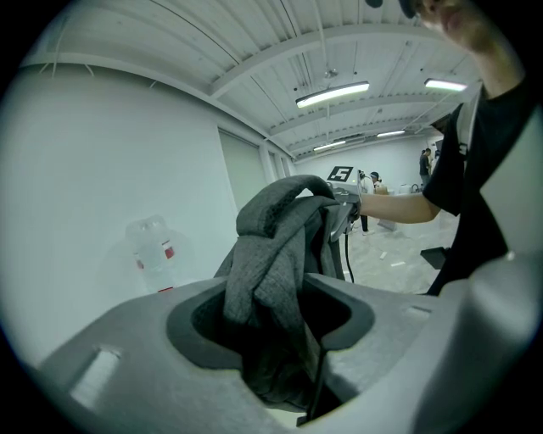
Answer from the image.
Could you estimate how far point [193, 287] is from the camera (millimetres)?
The camera is 75 millimetres from point [193, 287].
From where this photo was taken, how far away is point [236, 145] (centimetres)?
About 219.5 centimetres.
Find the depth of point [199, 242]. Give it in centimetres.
About 111.8 centimetres from the camera.
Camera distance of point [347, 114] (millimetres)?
It's about 2483 millimetres away.
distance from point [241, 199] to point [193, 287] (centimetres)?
My estimate is 206.3 centimetres.
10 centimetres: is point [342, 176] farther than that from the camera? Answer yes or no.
Yes.
